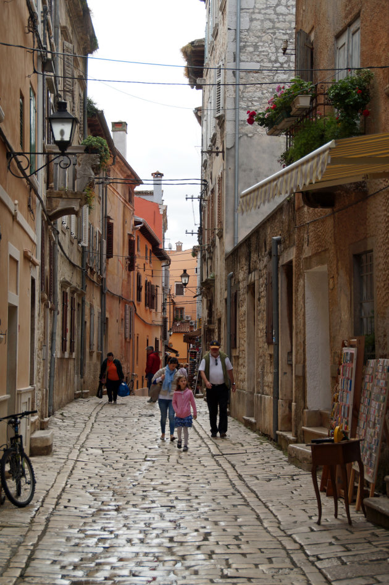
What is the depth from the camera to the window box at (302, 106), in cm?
1056.2
